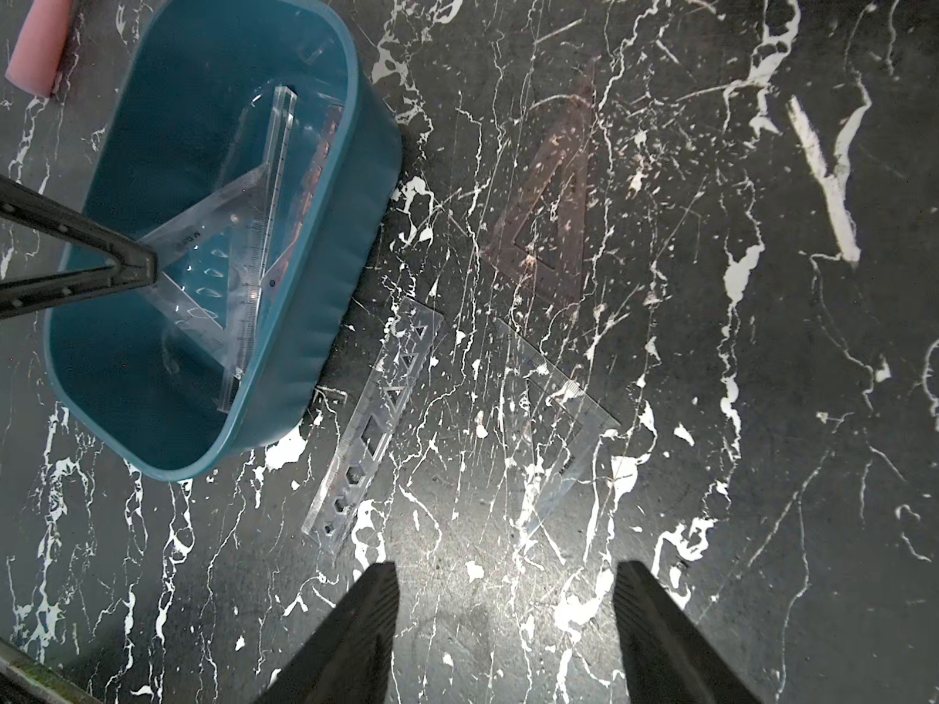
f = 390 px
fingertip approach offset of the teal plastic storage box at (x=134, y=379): 17 centimetres.
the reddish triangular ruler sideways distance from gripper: Right: 3 centimetres.
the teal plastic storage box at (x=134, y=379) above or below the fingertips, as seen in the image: Above.
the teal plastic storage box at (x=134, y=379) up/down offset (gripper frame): Down: 4 centimetres.
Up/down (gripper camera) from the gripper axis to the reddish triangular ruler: Up.
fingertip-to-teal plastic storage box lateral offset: Left: 26 centimetres.
